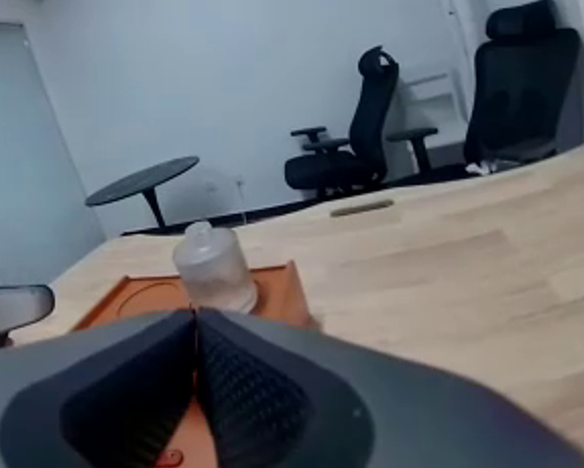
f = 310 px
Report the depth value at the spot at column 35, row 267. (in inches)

71.4

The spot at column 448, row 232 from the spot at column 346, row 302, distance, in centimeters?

19.2

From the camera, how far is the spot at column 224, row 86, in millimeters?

1971

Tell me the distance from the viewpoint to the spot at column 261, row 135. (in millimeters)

2134

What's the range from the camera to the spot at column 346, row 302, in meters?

0.399

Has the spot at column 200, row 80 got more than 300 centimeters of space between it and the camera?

nope

